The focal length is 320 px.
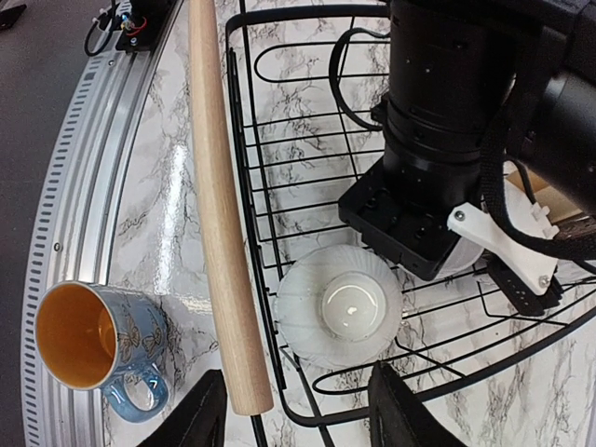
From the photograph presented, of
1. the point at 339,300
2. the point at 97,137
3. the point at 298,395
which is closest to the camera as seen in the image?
the point at 339,300

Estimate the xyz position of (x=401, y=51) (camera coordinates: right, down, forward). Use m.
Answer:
(0.044, -0.068, 0.112)

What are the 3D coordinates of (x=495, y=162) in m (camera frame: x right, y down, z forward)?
(0.080, -0.023, 0.106)

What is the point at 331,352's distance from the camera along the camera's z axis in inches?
9.86

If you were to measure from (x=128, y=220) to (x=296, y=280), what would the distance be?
0.208m

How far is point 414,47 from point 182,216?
0.292 metres

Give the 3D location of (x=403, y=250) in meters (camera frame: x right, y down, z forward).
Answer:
(0.058, 0.015, 0.158)

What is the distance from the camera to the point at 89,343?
0.831 feet

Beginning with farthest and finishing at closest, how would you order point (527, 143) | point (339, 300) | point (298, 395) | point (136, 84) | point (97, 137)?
point (136, 84) → point (97, 137) → point (298, 395) → point (339, 300) → point (527, 143)

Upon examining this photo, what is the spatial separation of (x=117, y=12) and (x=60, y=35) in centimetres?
11.8

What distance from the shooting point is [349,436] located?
0.937ft

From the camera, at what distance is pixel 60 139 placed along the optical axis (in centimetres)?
35.3

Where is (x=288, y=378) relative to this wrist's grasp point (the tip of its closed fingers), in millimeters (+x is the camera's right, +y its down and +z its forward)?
(-5, 108, 205)

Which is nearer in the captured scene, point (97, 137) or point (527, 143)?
point (527, 143)

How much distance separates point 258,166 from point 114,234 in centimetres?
18.2

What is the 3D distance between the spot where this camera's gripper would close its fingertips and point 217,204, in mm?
79

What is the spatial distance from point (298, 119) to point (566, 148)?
0.328m

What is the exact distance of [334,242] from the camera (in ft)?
1.115

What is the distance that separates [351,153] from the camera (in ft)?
1.207

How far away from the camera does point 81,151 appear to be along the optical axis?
0.350 m

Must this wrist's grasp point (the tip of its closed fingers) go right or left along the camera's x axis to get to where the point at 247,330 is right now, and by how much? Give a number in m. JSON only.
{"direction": "left", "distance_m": 0.020}

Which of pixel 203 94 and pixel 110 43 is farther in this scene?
pixel 110 43

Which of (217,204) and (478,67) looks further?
(217,204)

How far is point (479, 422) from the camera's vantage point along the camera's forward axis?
29.2cm

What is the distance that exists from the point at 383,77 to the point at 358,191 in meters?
0.304

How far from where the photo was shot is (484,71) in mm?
93

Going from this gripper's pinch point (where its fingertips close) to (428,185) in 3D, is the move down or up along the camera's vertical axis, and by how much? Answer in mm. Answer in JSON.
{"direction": "up", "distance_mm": 69}
